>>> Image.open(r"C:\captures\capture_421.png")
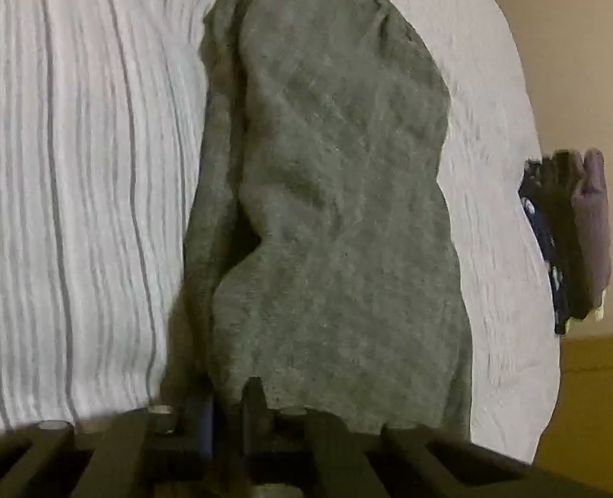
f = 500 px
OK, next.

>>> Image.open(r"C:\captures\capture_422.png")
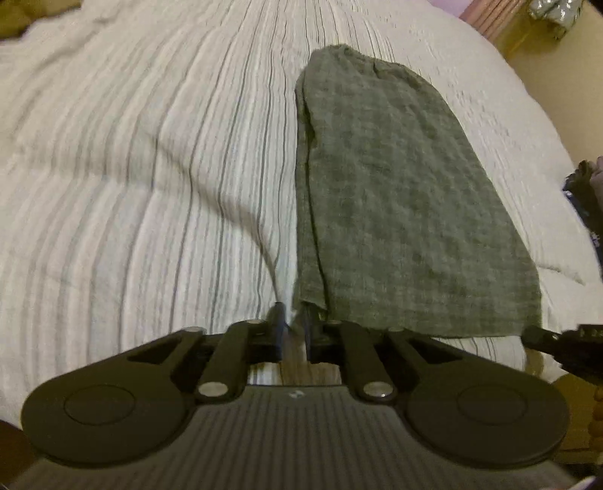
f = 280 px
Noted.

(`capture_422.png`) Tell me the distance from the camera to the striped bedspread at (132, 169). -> Around 6.6 in.
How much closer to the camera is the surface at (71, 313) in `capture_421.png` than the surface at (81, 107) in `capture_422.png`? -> 1.8 in.
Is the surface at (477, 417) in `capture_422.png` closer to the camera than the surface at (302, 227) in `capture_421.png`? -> Yes.
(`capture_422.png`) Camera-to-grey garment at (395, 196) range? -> Around 7.7 in.
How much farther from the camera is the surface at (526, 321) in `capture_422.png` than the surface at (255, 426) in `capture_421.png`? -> 3.5 in.
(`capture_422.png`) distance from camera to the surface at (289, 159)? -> Around 8.2 in.
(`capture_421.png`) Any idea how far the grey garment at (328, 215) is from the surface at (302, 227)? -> Around 0.6 in.
